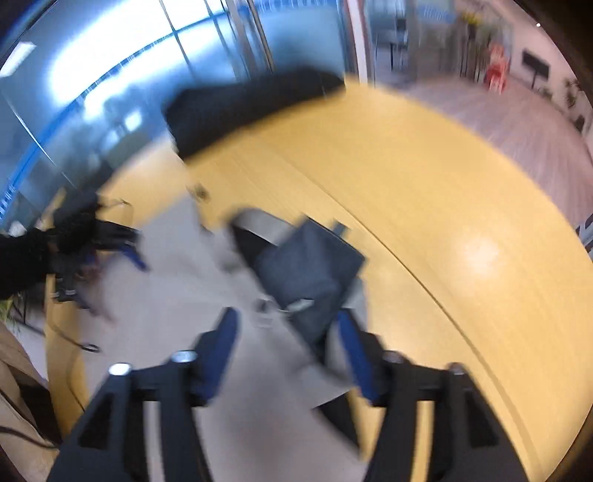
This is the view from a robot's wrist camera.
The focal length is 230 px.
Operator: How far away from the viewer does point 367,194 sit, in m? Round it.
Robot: 0.31 m from the camera.
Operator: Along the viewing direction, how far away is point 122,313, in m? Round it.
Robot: It's 0.29 m away.
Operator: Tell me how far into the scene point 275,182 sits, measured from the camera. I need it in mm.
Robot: About 364 mm from the camera.
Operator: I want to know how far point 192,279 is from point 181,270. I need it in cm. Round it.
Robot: The distance is about 3 cm.
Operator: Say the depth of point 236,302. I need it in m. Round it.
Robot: The camera is 0.26 m from point 236,302.
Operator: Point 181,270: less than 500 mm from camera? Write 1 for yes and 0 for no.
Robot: 1
